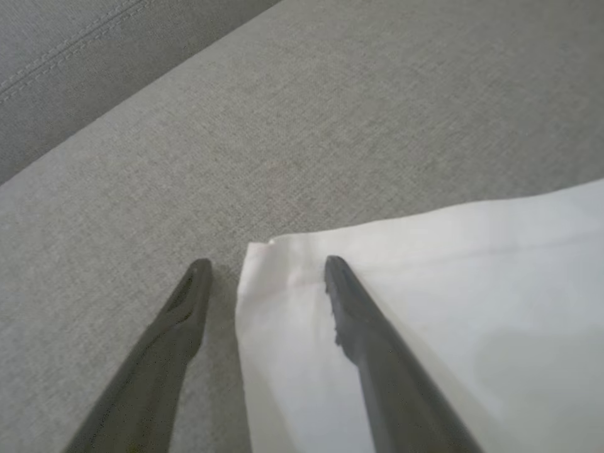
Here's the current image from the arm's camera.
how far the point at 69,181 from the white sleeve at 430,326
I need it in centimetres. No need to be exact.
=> 15 cm
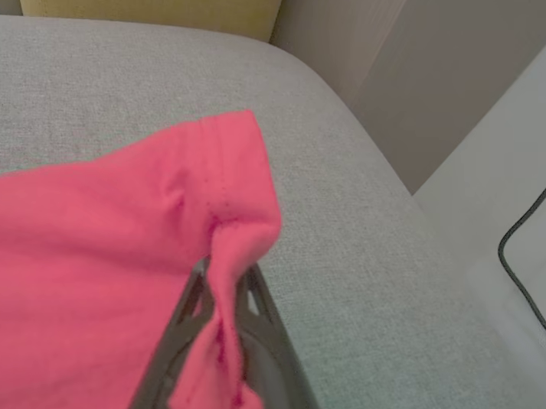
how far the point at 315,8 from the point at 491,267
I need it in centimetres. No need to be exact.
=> 45 cm
